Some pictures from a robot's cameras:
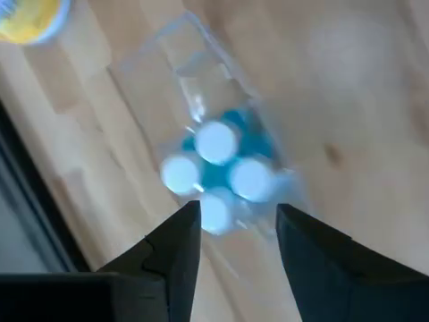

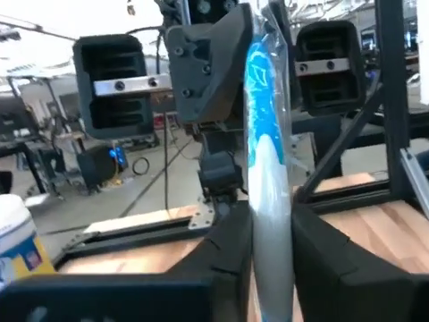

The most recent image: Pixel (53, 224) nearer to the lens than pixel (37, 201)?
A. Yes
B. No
A
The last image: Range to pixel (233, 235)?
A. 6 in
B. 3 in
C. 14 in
B
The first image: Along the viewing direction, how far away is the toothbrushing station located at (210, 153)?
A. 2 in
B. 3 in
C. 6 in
C
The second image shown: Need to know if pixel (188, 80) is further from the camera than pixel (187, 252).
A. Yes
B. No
B
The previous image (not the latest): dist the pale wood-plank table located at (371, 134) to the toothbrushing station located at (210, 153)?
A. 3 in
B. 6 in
B
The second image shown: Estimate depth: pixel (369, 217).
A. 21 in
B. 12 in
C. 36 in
A
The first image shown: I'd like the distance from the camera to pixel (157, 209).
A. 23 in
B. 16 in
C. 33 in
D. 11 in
D
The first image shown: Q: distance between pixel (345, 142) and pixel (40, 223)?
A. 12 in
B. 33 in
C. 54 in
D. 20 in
A
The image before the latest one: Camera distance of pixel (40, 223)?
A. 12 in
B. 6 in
A
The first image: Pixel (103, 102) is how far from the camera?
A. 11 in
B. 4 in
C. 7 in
A
